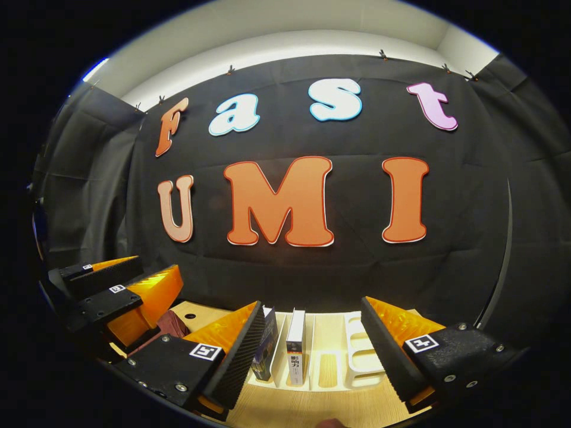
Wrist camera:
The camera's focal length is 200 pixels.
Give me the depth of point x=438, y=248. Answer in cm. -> 49.5
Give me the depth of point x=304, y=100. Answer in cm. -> 59.5
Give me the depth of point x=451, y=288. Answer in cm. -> 49.4
